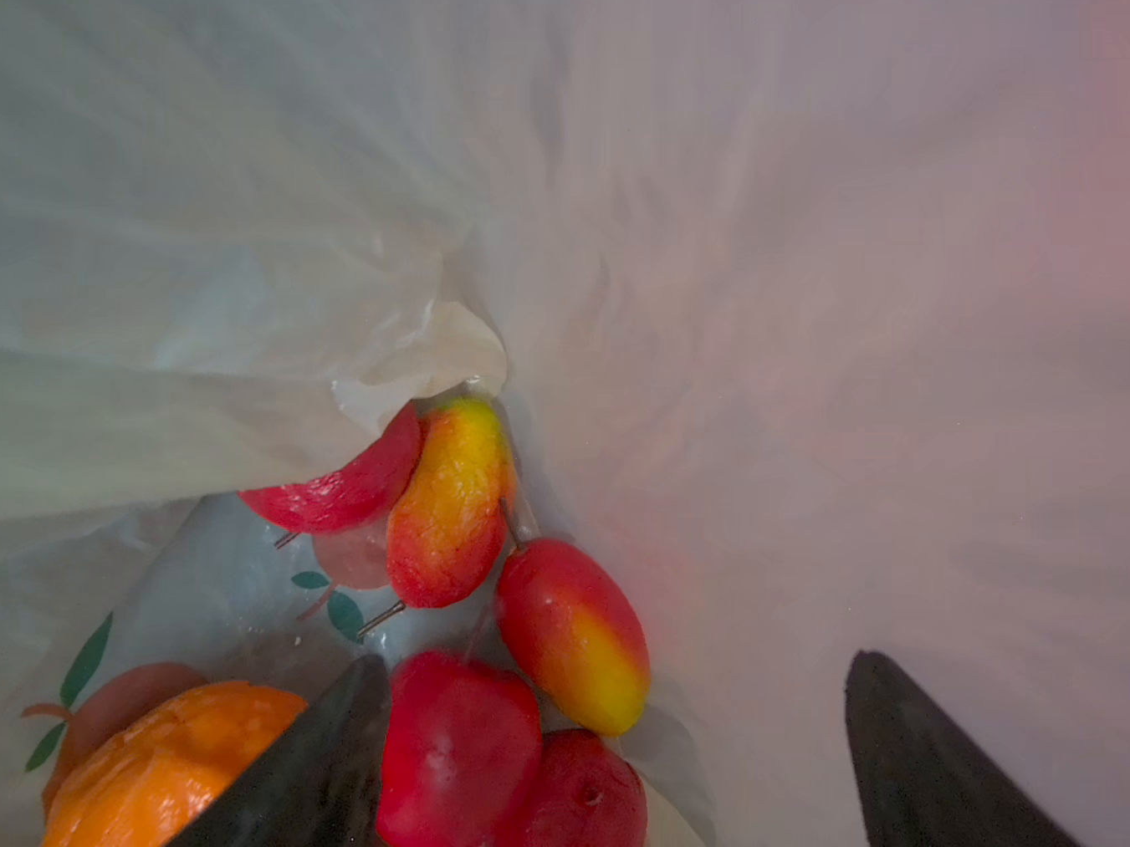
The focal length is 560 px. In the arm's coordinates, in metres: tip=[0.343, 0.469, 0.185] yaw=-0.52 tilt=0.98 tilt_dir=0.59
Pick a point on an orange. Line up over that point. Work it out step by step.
Orange: pixel (169, 765)
Going straight down, the gripper lands at: (395, 627)
Offset right in the picture ≈ -0.062 m
Offset up in the picture ≈ -0.031 m
Picture right, in the arm's axes = (cos(yaw), sin(yaw)) = (cos(-0.52), sin(-0.52)) = (0.868, -0.497)
Picture up, in the arm's axes = (-sin(yaw), cos(yaw)) = (0.497, 0.868)
Move = offset right × picture right + offset up × picture up = -0.062 × (0.868, -0.497) + (-0.031) × (0.497, 0.868) = (-0.069, 0.004) m
Target = tip + move = (0.343, 0.469) + (-0.069, 0.004) = (0.274, 0.473) m
Length of the move = √((-0.069)² + 0.004²) = 0.069 m
Already lined up (within 0.02 m)? 0.069 ≥ 0.02, so no
